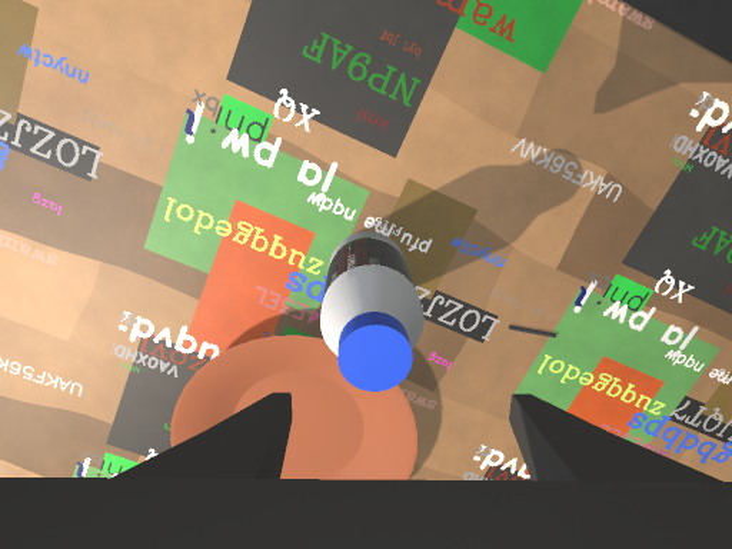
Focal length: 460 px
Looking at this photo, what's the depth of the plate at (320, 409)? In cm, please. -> Approximately 32.4 centimeters.
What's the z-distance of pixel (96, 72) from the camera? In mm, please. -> It's roughly 256 millimeters from the lens.
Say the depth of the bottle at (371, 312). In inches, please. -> 7.6 inches, roughly.
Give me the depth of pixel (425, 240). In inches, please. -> Close to 11.5 inches.
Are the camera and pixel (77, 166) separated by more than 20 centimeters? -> Yes
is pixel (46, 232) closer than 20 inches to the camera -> Yes
